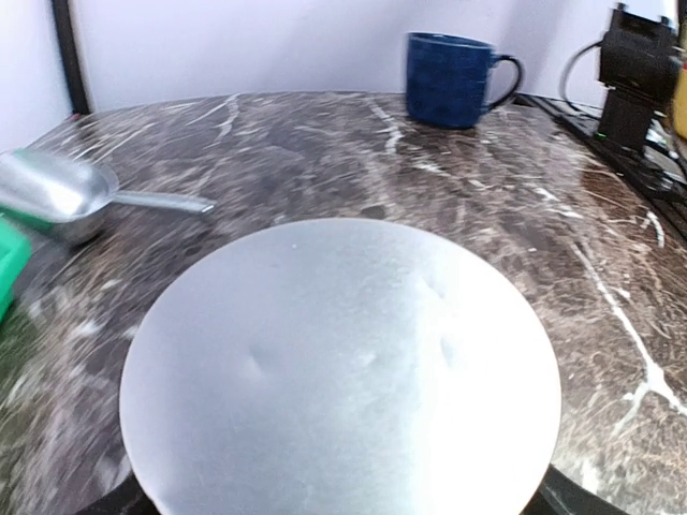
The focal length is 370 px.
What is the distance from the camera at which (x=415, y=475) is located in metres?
0.05

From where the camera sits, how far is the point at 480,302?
0.231 feet

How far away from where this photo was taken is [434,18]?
0.43 m

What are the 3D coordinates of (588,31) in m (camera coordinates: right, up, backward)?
(0.397, 0.356, -0.405)

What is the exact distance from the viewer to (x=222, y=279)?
0.08 m

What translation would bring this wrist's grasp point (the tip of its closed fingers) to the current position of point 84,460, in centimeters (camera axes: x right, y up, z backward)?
(-9.3, -1.9, -0.5)

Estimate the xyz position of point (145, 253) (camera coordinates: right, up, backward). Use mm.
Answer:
(-106, 3, -188)

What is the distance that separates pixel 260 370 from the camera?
6.1 centimetres

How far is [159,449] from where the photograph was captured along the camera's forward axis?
49 millimetres

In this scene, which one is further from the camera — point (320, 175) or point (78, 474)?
point (320, 175)

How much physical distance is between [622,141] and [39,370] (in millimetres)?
499

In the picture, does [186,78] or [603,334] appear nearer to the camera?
[603,334]

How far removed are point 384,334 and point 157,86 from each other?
2.012 feet

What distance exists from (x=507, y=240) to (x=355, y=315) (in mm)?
159

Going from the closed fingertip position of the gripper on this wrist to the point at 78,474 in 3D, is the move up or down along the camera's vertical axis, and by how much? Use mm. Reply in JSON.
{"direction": "down", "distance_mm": 23}

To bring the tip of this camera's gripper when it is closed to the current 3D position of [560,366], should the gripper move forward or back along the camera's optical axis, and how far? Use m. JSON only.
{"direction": "forward", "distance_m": 0.037}

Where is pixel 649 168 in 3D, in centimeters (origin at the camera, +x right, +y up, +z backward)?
(32.4, 9.2, -27.5)

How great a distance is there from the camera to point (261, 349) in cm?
6.4

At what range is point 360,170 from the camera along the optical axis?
260 mm

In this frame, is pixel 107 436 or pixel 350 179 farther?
pixel 350 179

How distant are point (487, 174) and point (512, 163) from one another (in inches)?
1.55

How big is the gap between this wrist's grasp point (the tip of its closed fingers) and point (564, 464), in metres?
0.08

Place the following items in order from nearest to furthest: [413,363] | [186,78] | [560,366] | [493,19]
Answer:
[413,363]
[560,366]
[493,19]
[186,78]

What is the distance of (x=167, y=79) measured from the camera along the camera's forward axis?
505mm

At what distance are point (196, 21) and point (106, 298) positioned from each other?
0.48 metres

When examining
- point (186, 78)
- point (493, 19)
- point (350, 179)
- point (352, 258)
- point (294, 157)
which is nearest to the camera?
point (352, 258)
